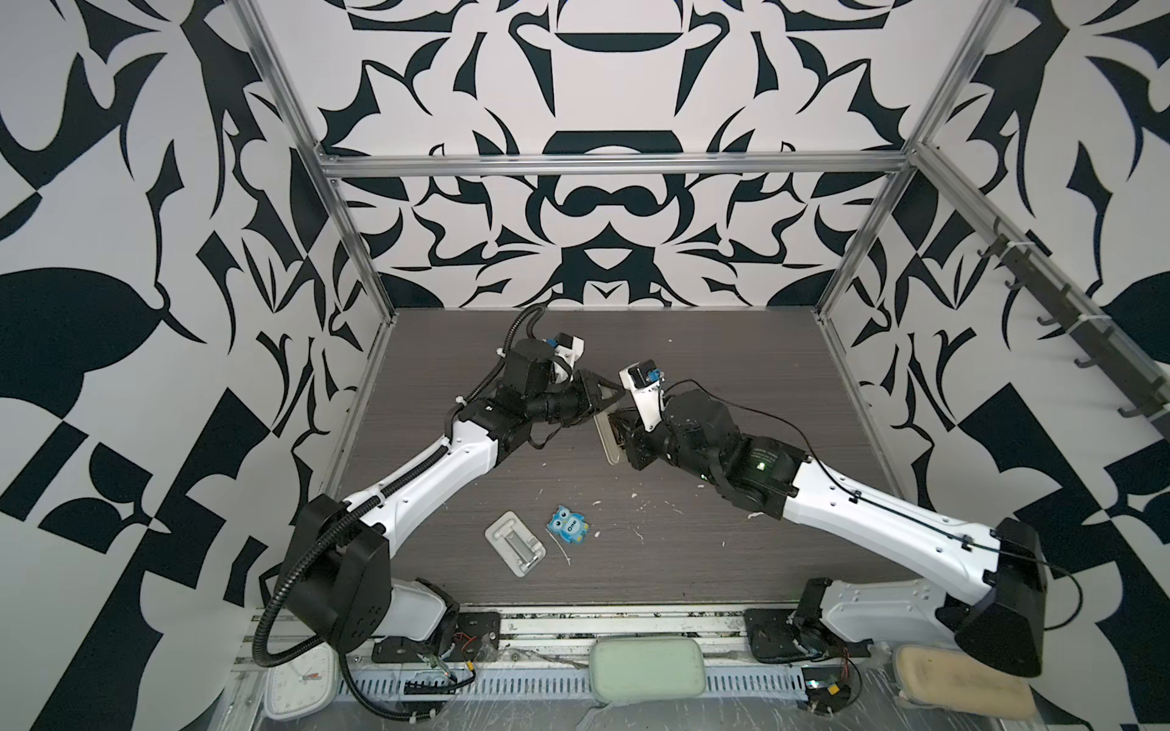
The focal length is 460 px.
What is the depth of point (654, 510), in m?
0.892
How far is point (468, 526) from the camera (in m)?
0.865
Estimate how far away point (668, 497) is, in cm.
90.8
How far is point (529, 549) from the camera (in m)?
0.826
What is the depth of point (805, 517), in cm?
50.3
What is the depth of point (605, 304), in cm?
126.4
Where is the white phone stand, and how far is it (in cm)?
(521, 550), 82.1 cm
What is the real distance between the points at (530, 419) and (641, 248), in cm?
64.5
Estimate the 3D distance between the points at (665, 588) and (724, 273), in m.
0.764
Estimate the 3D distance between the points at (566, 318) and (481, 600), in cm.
70.4
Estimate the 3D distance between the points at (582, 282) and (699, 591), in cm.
75.6
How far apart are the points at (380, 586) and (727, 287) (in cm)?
106.4
